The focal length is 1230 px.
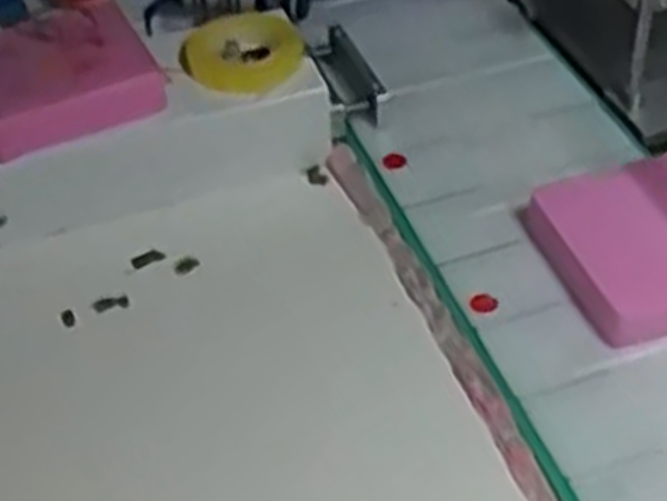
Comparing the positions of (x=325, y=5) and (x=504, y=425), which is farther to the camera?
(x=325, y=5)

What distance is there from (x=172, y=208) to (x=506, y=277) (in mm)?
155

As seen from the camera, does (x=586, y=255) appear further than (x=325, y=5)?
No

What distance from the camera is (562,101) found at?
0.582 meters

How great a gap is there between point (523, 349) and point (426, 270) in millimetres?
59

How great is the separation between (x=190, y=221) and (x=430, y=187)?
10.9cm

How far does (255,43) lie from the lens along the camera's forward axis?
0.570 metres

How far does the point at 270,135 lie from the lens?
0.551m

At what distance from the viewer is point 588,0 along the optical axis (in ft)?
2.088

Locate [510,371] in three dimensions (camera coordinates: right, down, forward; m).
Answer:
(0.067, 0.045, 0.469)

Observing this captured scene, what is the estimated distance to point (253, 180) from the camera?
55.8 centimetres

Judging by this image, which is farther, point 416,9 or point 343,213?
point 416,9

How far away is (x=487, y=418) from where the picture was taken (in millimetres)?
459

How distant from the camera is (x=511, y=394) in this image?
463mm

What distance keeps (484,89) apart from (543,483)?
22.8 centimetres

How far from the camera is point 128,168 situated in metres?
0.538

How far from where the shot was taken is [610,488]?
0.426 metres

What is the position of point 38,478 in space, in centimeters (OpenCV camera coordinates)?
(-14.0, 10.8, 58.9)

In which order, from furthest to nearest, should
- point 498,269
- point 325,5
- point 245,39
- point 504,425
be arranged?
point 325,5
point 245,39
point 498,269
point 504,425

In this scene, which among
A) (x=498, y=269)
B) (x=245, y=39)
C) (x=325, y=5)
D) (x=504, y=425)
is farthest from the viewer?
(x=325, y=5)

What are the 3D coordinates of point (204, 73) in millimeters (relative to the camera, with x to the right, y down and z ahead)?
(-59, -81, 559)

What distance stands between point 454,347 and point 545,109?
150 millimetres

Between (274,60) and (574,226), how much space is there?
0.514 feet
